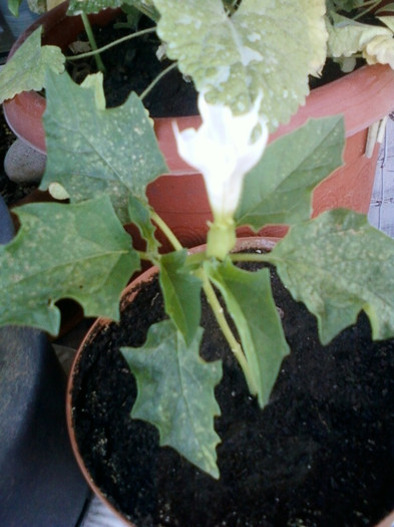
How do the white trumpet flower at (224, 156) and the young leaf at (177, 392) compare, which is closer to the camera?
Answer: the white trumpet flower
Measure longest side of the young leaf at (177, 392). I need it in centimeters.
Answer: 8.9 cm
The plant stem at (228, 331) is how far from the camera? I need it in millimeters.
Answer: 513 mm
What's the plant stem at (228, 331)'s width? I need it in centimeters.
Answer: 0.5 cm
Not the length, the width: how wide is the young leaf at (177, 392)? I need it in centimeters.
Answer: 5.2 cm
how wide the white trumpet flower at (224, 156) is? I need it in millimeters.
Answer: 37 mm
